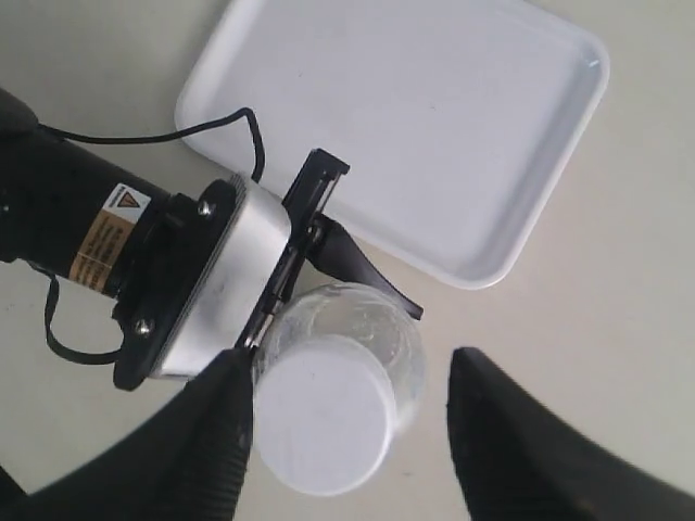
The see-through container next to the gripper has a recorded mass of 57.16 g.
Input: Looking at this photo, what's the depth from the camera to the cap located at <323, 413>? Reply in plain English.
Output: In camera coordinates, the cap located at <323, 413> has a depth of 0.143m.
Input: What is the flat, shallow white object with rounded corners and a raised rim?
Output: It is an empty white tray.
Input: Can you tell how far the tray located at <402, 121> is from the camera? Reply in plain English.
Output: From the lens, the tray located at <402, 121> is about 0.381m away.
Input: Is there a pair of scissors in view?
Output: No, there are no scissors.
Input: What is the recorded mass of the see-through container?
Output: Its recorded mass is 57.16 g.
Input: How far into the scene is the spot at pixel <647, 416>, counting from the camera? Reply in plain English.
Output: The spot at pixel <647, 416> is at a depth of 0.355m.
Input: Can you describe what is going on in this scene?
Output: A black and silver robot gripper reaches in from the left beside a clear container with a round white lid. An empty white tray lies on the pale surface behind it. Two dark, blurry gripper fingers show at the bottom of the view.
